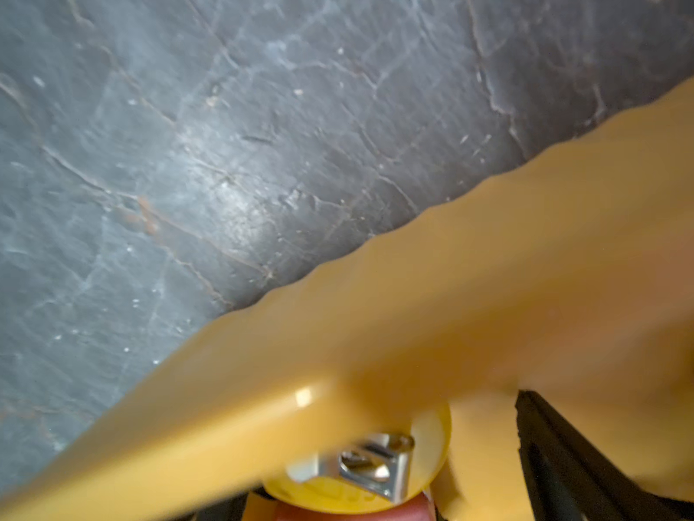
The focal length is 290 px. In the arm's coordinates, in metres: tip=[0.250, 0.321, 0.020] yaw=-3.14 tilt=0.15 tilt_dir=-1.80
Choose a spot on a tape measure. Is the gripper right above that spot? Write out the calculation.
Tape measure: at (359, 468)
Where the gripper would land: (388, 419)
Gap right in the picture ≈ -0.009 m
Gap up in the picture ≈ 0.001 m
Picture right, in the arm's axes = (cos(yaw), sin(yaw)) = (cos(-3.14), sin(-3.14)) = (-1.000, -0.002)
Picture up, in the arm's axes = (-sin(yaw), cos(yaw)) = (0.002, -1.000)
Move = gap right * picture right + gap up * picture up = -0.009 * (-1.000, -0.002) + 0.001 * (0.002, -1.000) = (0.009, -0.001) m
New position = tip + move = (0.250, 0.321) + (0.009, -0.001) = (0.259, 0.320) m
Length of the move = sqrt(0.009^2 + (-0.001)^2) = 0.009 m
Lined up (within 0.02 m)? 0.009 < 0.02, so yes
